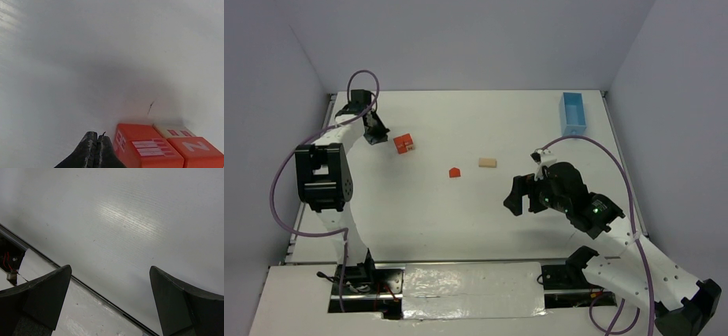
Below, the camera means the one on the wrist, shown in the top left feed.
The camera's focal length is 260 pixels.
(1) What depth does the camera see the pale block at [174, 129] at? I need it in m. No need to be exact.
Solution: 0.21 m.
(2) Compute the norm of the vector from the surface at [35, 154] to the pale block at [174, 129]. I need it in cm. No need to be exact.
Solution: 11 cm.
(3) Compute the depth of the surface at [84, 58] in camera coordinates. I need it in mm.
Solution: 183 mm.
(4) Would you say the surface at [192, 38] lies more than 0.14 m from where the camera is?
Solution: Yes.
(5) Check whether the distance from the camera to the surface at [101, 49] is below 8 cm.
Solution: No.
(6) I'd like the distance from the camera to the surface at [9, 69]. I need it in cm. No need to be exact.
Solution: 17 cm.
